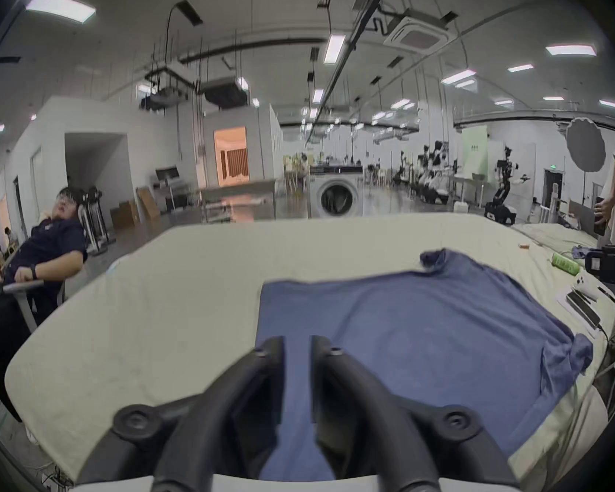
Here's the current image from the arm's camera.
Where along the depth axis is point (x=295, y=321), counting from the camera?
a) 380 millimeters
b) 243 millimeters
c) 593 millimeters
a)
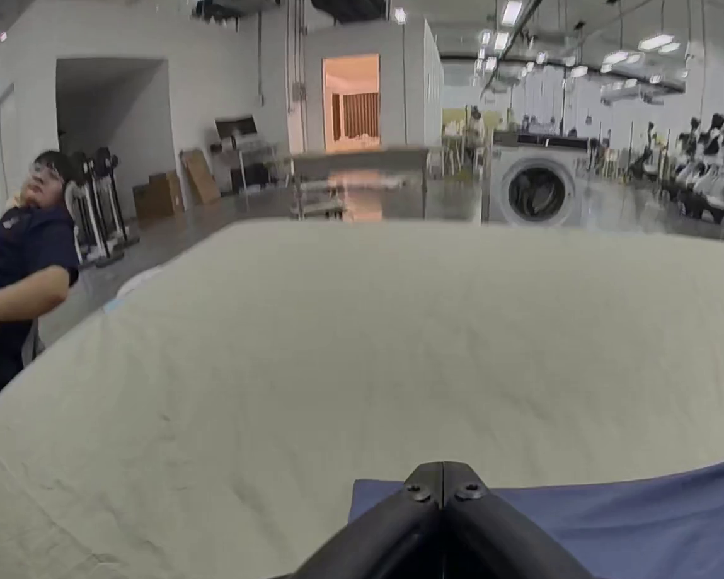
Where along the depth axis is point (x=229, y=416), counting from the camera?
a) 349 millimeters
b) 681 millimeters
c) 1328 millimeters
a)
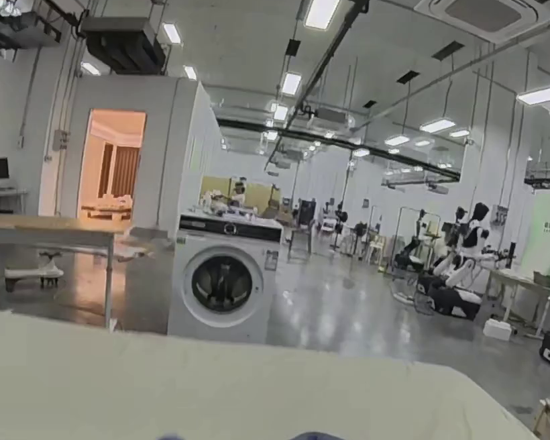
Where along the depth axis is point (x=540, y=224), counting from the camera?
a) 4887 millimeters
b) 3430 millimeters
a)
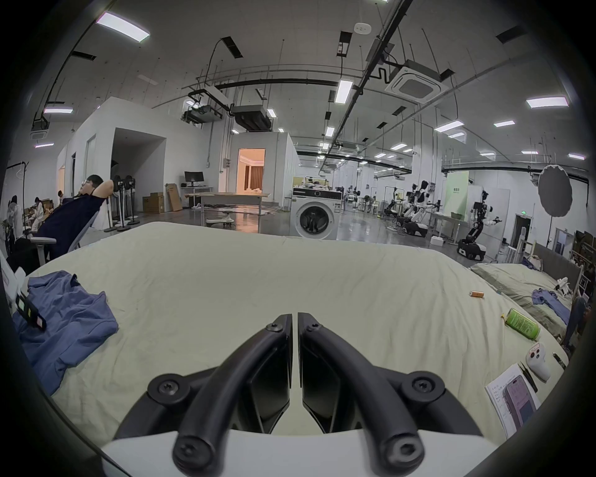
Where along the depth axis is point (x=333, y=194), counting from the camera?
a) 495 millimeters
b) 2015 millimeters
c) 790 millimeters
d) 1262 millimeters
b)
